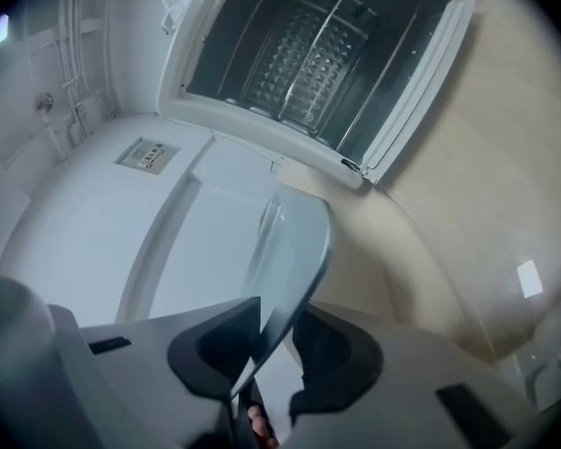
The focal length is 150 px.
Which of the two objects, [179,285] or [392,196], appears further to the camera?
[179,285]

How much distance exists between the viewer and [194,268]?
3.343 feet

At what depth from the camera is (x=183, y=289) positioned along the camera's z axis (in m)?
0.92

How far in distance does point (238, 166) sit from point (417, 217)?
5.504 feet

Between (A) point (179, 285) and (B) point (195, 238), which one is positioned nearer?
(A) point (179, 285)

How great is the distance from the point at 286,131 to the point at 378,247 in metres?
0.16

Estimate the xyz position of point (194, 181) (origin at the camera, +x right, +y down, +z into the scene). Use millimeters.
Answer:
(-862, -433, 1355)

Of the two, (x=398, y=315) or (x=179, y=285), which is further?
(x=179, y=285)

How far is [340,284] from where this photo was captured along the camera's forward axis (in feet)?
0.63

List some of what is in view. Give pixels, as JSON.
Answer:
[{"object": "wire rack", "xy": [303, 62]}]

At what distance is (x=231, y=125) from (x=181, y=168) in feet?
4.69

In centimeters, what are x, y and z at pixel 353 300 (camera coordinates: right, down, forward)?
(9.0, 9.3, 16.3)

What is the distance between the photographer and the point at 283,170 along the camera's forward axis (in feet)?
2.36

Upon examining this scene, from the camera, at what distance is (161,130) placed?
1.29 metres

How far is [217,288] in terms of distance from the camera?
1.02m

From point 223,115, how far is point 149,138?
1.94 meters

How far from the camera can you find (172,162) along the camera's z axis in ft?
3.87

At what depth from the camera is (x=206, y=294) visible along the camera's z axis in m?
0.97
